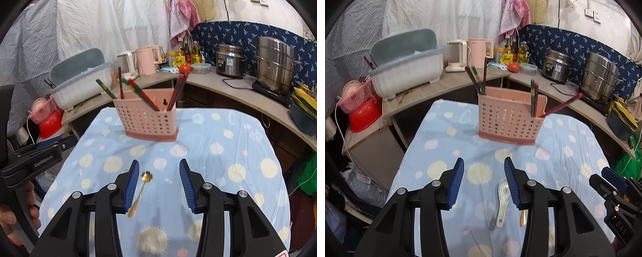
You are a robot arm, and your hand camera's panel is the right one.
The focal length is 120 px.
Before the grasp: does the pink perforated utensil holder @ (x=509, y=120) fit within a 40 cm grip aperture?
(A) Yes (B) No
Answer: A
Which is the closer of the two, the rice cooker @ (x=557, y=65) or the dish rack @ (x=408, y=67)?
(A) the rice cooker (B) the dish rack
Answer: B
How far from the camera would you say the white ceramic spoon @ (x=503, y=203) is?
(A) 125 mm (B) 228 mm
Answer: B
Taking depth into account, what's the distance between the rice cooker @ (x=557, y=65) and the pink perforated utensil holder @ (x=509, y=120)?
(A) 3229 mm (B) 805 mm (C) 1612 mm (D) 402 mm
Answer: B
